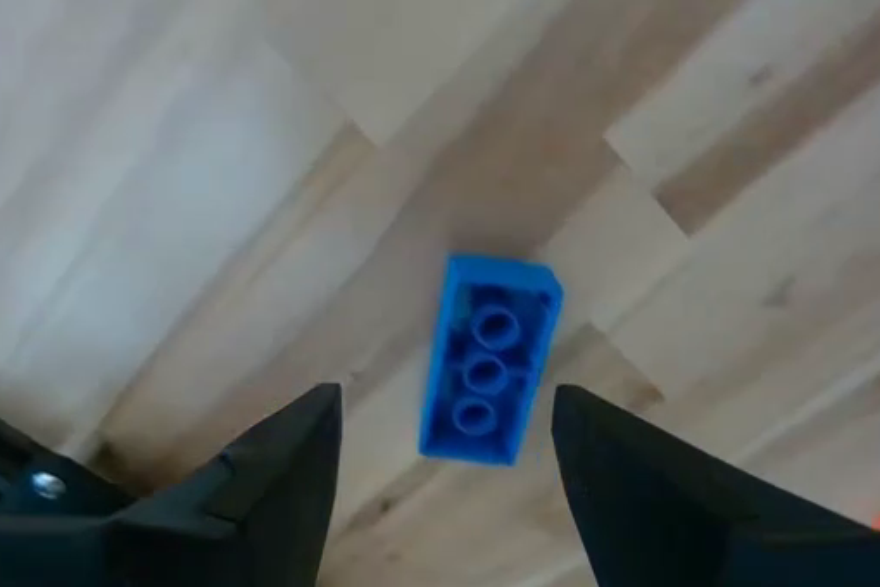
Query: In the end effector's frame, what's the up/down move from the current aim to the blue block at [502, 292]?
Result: 0.006m up in the tool frame.
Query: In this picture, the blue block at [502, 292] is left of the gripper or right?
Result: It's right for the blue block at [502, 292].
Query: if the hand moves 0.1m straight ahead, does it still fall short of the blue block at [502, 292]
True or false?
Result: False.
